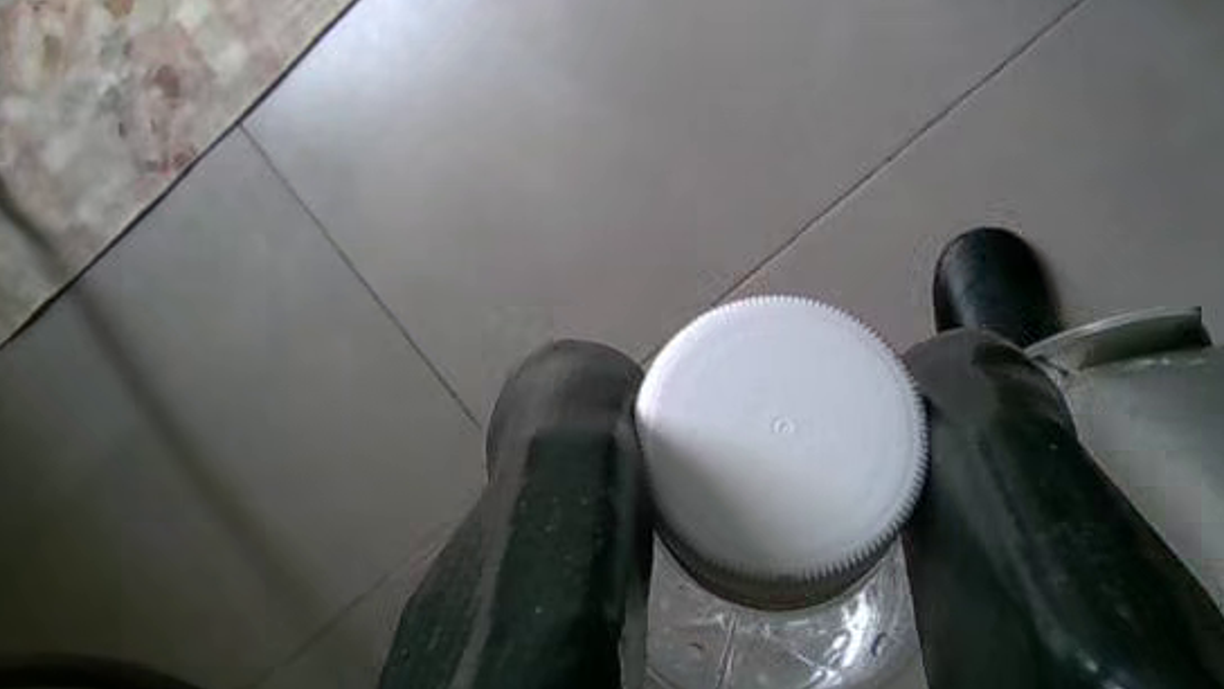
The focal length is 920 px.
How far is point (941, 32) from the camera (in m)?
0.592
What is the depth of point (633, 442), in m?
0.078
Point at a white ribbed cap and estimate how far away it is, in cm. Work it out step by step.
Position in the image: (779, 415)
Edges: (750, 301), (824, 596)
Size in pixels = sqrt((824 - 750)^2 + (596 - 301)^2) = 304 px
Physical size ≈ 2.8 cm
Distance from the camera = focal length * physical size / size in pixels = 920 * 2.8 / 304 = 8.5 cm
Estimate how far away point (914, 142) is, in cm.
60.5
